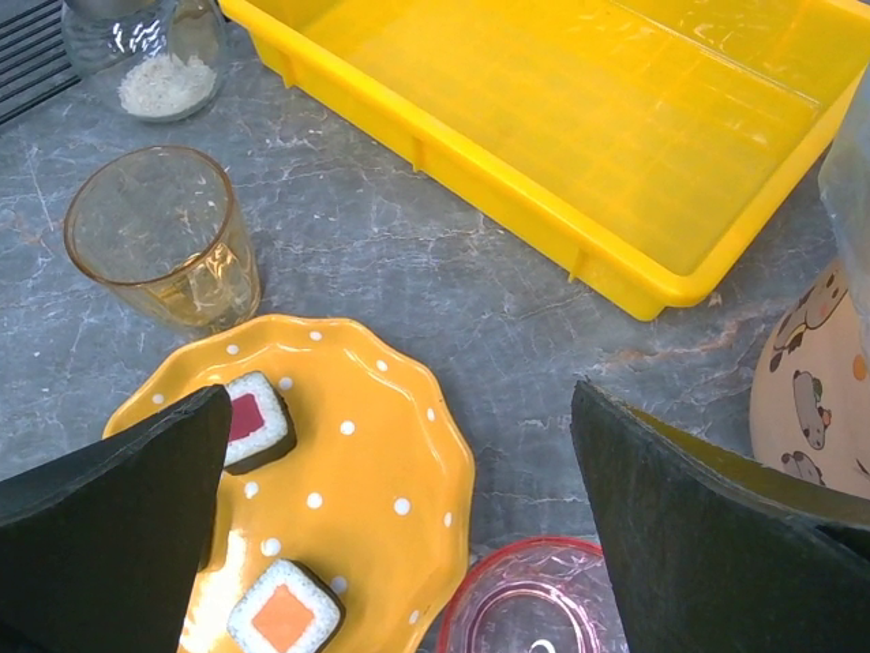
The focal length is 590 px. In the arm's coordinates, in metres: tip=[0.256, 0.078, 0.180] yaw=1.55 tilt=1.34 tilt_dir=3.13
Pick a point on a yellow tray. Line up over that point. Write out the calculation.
Yellow tray: pixel (625, 122)
Going straight down, the gripper lands at: (422, 506)
Offset right in the image ≈ 0.145 m
Offset up in the image ≈ 0.254 m
Image right, in the arm's axes = (cos(yaw), sin(yaw)) = (cos(1.55), sin(1.55)) = (0.021, 1.000)
Image up, in the arm's axes = (-sin(yaw), cos(yaw)) = (-1.000, 0.021)
Move = offset right × image right + offset up × image up = 0.145 × (0.021, 1.000) + 0.254 × (-1.000, 0.021) = (-0.251, 0.150) m
New position = tip + move = (0.256, 0.078) + (-0.251, 0.150) = (0.005, 0.228) m
Distance to move = √((-0.251)² + 0.150²) = 0.292 m
Lined up to begin with (within 0.02 m)? 0.292 ≥ 0.02, so no
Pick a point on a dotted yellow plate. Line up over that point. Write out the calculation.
Dotted yellow plate: pixel (356, 507)
Going straight down, the gripper lands at: (422, 506)
Offset right in the image ≈ -0.033 m
Offset up in the image ≈ 0.000 m
Image right, in the arm's axes = (cos(yaw), sin(yaw)) = (cos(1.55), sin(1.55)) = (0.021, 1.000)
Image up, in the arm's axes = (-sin(yaw), cos(yaw)) = (-1.000, 0.021)
Move = offset right × image right + offset up × image up = -0.033 × (0.021, 1.000) + 0.000 × (-1.000, 0.021) = (-0.001, -0.033) m
New position = tip + move = (0.256, 0.078) + (-0.001, -0.033) = (0.255, 0.045) m
Distance to move = √((-0.001)² + (-0.033)²) = 0.033 m
Lined up to begin with (within 0.02 m)? 0.033 ≥ 0.02, so no
